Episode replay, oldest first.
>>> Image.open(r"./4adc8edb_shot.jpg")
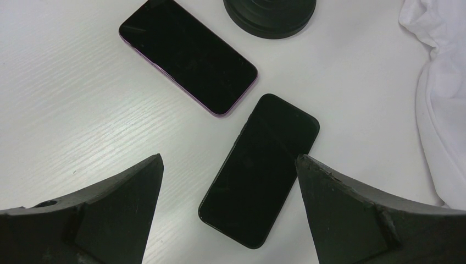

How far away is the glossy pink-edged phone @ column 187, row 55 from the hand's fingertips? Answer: 14.9 cm.
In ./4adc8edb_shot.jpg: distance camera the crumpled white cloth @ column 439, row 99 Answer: 26.3 cm.
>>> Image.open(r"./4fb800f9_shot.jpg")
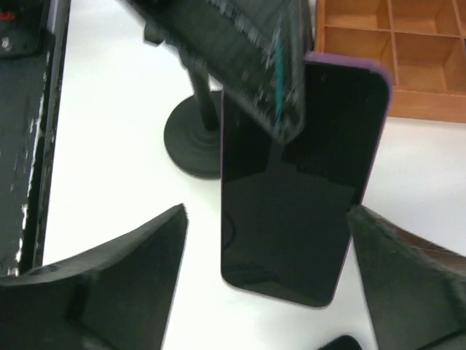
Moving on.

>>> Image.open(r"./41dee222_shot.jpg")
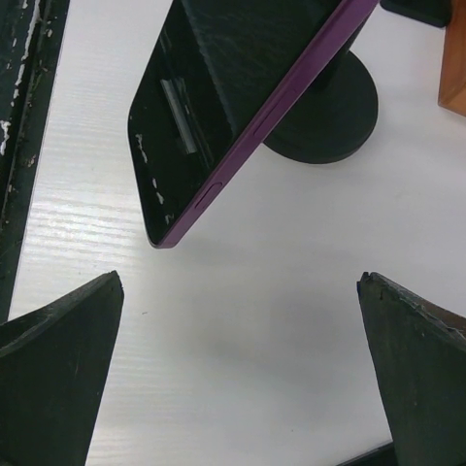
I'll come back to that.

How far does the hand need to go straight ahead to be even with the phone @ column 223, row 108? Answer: 2.2 cm.
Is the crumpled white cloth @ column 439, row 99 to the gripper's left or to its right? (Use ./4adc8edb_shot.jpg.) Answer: Right.
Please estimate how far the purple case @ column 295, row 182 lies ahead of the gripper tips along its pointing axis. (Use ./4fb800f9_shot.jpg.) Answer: 1.2 cm.
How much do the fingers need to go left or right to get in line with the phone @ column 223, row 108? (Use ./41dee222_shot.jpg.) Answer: Left: 0.4 cm.
